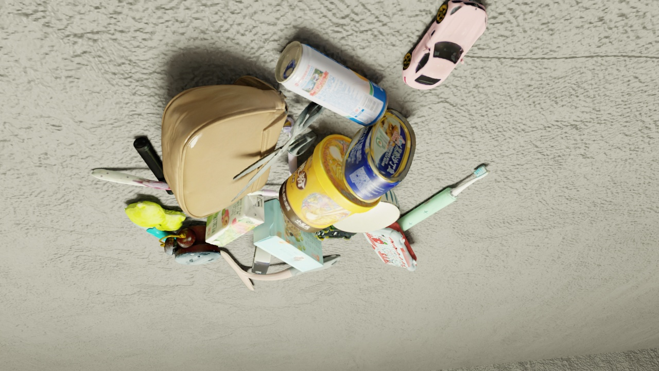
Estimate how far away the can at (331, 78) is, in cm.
55.5
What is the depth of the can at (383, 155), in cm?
61.0
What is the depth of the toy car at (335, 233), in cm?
89.7
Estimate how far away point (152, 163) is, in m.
0.686
